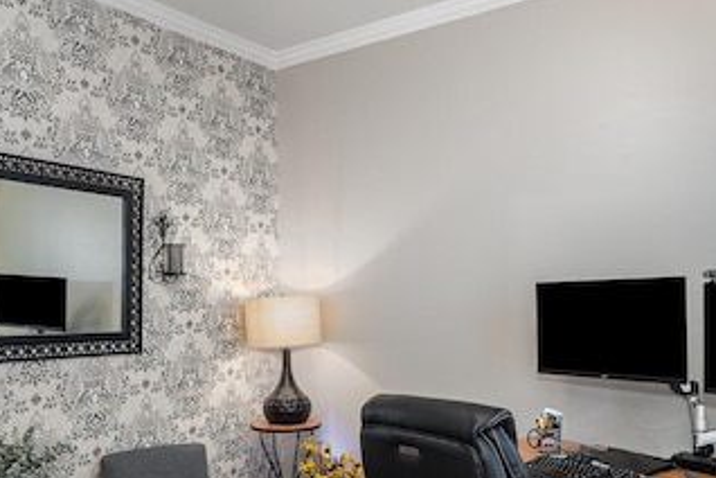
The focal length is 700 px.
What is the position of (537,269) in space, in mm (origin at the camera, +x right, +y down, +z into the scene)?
(796, 143, 3075)

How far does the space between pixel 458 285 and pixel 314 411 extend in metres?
1.13

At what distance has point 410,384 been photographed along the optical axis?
345cm

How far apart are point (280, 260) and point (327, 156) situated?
0.64 m

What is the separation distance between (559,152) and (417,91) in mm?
833

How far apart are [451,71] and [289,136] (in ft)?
3.43

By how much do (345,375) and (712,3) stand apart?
2.35 metres

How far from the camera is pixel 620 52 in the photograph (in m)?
2.94

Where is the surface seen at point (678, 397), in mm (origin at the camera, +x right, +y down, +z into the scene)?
(1266, 627, 2648)

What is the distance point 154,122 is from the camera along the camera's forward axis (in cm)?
338

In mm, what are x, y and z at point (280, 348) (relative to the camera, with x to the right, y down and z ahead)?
(-405, 584, 3648)

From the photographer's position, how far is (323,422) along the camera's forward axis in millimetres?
3729

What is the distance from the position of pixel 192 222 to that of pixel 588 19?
6.64ft

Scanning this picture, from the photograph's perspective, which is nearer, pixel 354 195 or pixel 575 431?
pixel 575 431

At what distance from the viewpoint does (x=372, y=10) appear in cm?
353

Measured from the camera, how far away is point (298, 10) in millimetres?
3526

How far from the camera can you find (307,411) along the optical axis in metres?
3.53

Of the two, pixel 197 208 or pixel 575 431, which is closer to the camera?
pixel 575 431

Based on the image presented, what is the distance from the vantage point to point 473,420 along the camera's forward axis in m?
1.54

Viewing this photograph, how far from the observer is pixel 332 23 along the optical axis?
3.69 m

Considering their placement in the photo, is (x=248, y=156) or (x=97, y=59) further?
(x=248, y=156)
